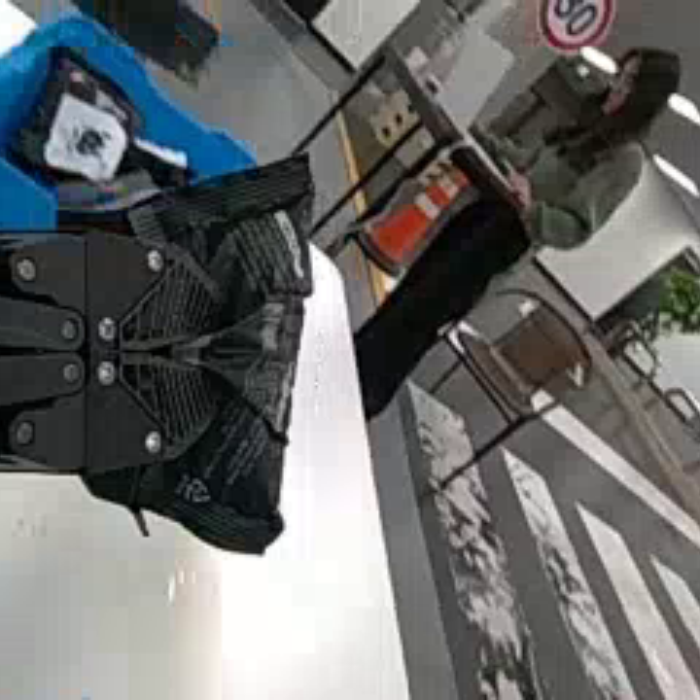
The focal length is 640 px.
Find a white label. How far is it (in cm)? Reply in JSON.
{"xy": [86, 144], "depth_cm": 49.0}
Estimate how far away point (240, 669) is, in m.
0.348
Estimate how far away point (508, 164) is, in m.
1.982
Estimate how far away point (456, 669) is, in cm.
178.0
